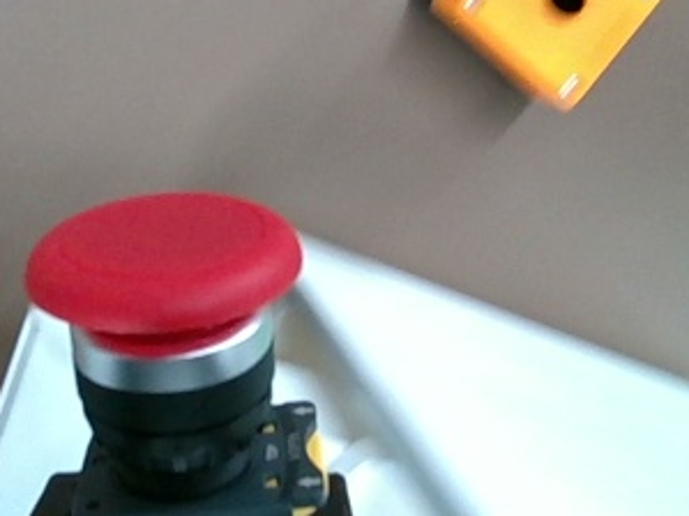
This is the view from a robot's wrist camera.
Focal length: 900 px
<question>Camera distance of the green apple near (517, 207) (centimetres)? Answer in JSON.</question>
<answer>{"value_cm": null}</answer>
